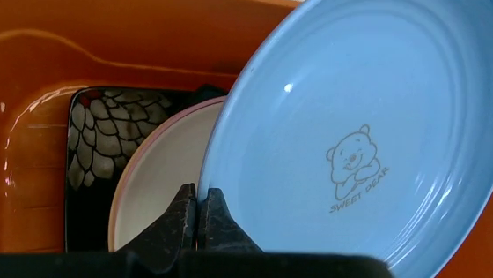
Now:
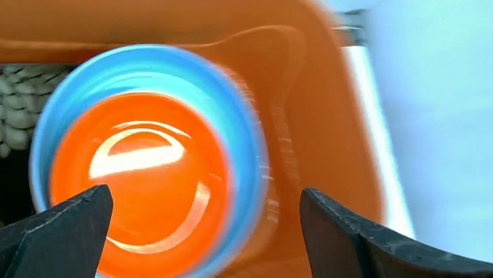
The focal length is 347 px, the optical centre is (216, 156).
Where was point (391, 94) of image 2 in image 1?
out of view
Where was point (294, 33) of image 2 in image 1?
hidden
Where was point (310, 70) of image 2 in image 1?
hidden
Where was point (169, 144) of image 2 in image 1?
hidden
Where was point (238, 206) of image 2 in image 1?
out of view
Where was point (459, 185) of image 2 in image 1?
out of view
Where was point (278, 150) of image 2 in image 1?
hidden
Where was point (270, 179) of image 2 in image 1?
hidden
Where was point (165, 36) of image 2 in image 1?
hidden
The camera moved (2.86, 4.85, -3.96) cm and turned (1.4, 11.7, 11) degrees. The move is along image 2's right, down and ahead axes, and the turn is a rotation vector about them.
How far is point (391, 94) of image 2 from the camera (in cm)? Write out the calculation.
In image 1: out of view, so can't triangulate
Estimated depth: about 69.2 cm
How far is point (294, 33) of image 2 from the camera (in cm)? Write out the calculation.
In image 1: hidden, so can't triangulate
Estimated depth: about 36.0 cm
